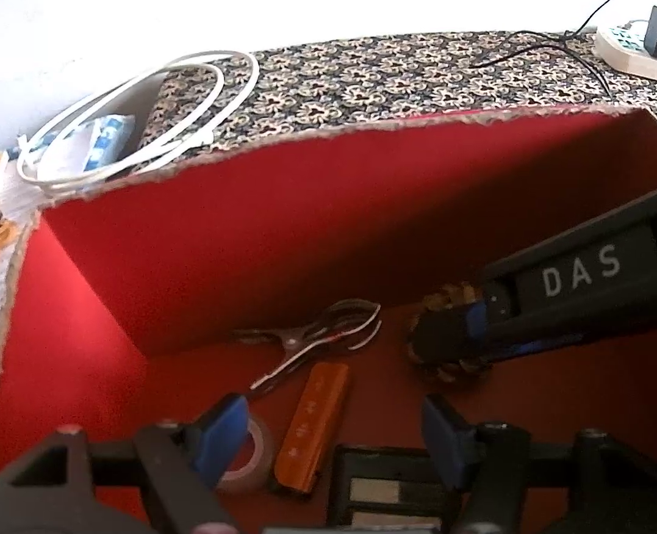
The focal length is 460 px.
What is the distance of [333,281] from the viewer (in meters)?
0.227

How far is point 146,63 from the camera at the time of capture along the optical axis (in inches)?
19.69

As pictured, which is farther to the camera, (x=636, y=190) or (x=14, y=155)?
(x=14, y=155)

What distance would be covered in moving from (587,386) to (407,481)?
0.374 feet

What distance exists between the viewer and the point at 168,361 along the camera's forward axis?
9.61 inches

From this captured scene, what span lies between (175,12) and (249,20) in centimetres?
9.1

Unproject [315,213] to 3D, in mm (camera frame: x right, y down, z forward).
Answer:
(-5, -23, 191)

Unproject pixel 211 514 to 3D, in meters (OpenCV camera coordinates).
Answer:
(-0.019, 0.040, 0.064)

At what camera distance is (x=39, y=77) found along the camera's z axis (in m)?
0.471

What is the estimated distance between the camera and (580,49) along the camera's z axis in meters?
0.481

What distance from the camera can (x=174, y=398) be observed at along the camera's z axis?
230mm

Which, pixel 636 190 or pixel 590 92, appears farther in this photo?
pixel 590 92

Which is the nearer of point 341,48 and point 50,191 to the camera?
point 50,191

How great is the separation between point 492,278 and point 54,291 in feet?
0.524

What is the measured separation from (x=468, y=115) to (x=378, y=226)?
0.211 feet

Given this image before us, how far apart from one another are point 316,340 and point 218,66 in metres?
0.398

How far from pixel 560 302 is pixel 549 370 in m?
0.164

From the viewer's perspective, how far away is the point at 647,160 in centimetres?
17.7

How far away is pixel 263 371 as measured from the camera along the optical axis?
0.770ft

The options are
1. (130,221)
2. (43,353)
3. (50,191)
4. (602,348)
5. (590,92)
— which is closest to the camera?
(43,353)

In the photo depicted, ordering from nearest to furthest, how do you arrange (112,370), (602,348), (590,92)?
(112,370) < (602,348) < (590,92)

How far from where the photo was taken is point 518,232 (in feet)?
0.737

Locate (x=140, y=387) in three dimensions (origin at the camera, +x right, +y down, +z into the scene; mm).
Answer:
(-104, 65, 227)
